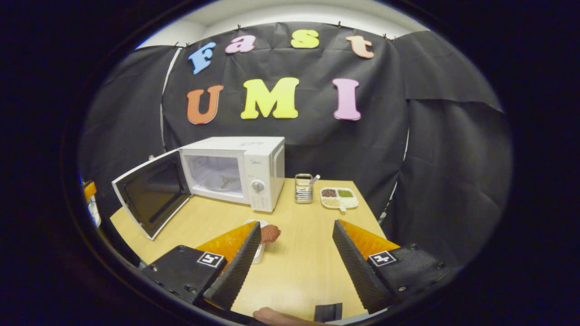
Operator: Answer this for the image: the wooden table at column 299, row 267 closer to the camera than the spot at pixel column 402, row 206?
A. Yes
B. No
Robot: A
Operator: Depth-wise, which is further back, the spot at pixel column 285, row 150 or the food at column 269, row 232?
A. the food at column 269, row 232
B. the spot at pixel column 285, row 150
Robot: B
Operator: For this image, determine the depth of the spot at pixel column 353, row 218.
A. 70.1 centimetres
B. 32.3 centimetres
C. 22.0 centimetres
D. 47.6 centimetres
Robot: D
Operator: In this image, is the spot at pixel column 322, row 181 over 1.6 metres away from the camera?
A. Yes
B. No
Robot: B
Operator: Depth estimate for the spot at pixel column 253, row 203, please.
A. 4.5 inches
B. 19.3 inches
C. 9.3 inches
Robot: B
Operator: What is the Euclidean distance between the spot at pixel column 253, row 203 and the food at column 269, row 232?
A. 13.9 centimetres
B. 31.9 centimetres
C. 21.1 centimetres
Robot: C
